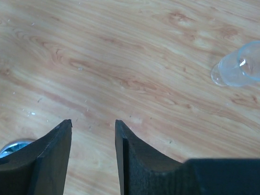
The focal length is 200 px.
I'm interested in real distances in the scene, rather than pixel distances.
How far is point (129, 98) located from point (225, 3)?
31.1 centimetres

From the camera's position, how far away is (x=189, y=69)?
0.478m

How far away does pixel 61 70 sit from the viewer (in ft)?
1.511

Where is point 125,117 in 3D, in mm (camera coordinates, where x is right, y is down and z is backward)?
(-12, 46, -459)

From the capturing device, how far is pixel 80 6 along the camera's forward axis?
47.8 cm

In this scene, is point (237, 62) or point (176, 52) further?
point (176, 52)

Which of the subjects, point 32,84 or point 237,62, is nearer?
point 237,62

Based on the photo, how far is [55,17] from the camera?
1.548 ft

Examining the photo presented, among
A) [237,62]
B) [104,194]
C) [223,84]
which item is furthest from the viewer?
[223,84]

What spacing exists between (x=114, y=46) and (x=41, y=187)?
0.431 metres

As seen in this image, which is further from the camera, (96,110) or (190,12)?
(190,12)

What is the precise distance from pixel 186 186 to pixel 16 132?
494mm

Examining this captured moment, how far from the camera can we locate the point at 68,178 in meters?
0.439

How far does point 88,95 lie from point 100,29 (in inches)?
6.22

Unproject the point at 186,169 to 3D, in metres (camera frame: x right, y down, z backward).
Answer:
(0.009, 0.012, -0.036)

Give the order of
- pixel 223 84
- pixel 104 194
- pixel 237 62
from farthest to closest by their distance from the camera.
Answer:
pixel 223 84 → pixel 104 194 → pixel 237 62

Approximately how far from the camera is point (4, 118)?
0.442 meters

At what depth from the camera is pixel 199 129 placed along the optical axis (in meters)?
0.467

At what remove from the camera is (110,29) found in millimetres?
476

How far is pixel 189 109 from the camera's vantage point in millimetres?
470

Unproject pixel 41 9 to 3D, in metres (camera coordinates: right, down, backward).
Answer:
(-0.217, -0.218, -0.472)

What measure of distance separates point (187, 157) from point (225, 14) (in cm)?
33.4

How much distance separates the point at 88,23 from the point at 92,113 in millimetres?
215
